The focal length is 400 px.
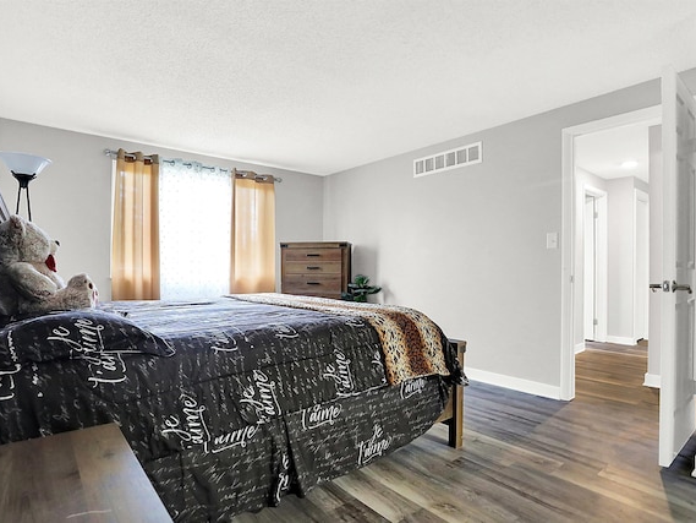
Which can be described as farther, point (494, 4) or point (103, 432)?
point (494, 4)

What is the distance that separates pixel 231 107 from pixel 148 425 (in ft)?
8.40

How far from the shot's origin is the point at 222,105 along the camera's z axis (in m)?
3.10

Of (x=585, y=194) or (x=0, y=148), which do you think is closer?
(x=0, y=148)

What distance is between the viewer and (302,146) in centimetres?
422

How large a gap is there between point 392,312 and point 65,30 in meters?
2.34

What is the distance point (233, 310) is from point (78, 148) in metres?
2.65

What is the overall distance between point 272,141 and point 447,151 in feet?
5.86

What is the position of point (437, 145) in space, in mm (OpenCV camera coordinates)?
(929, -1216, 4181)

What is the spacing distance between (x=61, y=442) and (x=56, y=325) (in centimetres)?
38

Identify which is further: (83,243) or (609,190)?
(609,190)

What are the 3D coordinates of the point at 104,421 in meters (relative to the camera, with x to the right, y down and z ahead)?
(-0.76, 0.50, 1.22)

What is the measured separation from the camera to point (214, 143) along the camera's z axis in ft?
13.4

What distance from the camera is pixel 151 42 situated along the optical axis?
7.24 ft

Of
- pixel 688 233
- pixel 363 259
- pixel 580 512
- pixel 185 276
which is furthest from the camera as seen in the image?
pixel 363 259

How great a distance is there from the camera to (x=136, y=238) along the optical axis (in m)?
3.91

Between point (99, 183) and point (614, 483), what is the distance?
4.49 meters

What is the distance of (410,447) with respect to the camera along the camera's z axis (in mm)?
2285

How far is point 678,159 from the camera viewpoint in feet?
6.79

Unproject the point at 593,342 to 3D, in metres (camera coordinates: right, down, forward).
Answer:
(3.37, 1.11, 5.57)

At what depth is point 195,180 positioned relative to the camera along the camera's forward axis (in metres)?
4.38

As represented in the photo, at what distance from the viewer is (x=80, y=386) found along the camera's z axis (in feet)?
3.93

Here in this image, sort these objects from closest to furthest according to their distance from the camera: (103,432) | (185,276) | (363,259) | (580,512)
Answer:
(103,432), (580,512), (185,276), (363,259)
